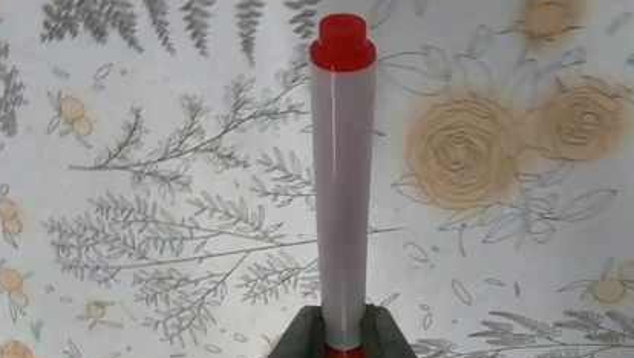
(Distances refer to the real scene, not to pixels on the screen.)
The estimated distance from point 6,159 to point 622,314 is 259 mm.
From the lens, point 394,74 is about 237 mm away.
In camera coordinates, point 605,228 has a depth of 237 mm.
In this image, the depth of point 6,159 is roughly 286 mm.
